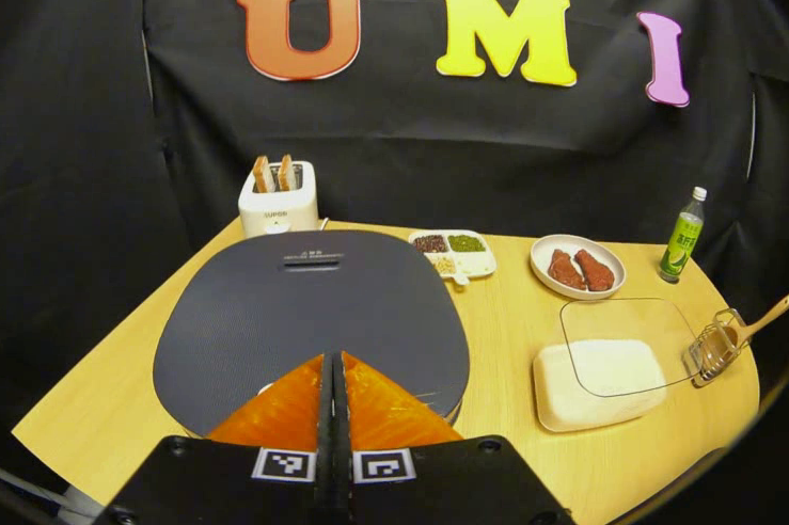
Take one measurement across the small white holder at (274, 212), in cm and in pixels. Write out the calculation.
Physical size ~ 11.9 cm
Edges: (238, 203), (316, 194)
Size in pixels = sqrt((316 - 238)**2 + (203 - 194)**2) = 79 px
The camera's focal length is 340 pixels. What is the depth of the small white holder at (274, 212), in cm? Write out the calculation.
Distance from the camera = focal length * physical size / size in pixels = 340 * 11.9 / 79 = 51.2 cm
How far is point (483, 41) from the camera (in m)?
0.59
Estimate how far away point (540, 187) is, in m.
0.70
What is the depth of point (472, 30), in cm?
58.4
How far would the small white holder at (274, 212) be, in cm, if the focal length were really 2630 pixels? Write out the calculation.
Distance from the camera = focal length * physical size / size in pixels = 2630 * 11.9 / 79 = 396.2 cm
